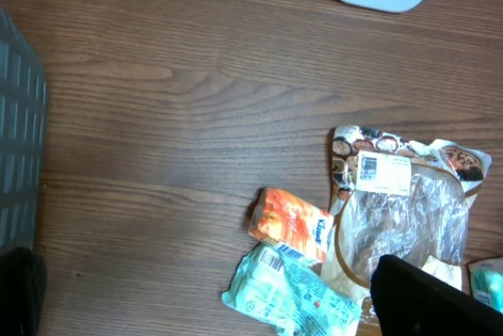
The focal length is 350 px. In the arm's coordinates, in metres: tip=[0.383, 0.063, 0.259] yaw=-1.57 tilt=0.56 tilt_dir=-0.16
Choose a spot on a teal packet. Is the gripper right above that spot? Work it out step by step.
Teal packet: at (279, 293)
Where the gripper would land: (179, 203)
Gap right in the image ≈ 0.098 m
Gap up in the image ≈ -0.085 m
Image right, in the arm's axes = (cos(yaw), sin(yaw)) = (cos(-1.57), sin(-1.57)) = (0.001, -1.000)
Image up, in the arm's axes = (-sin(yaw), cos(yaw)) = (1.000, 0.001)
Move = gap right × image right + gap up × image up = 0.098 × (0.001, -1.000) + (-0.085) × (1.000, 0.001) = (-0.085, -0.098) m
Goal = tip + move = (0.383, 0.063) + (-0.085, -0.098) = (0.298, -0.035) m
Length of the move = √((-0.085)² + (-0.098)²) = 0.130 m
Lined up (within 0.02 m)? 0.130 ≥ 0.02, so no
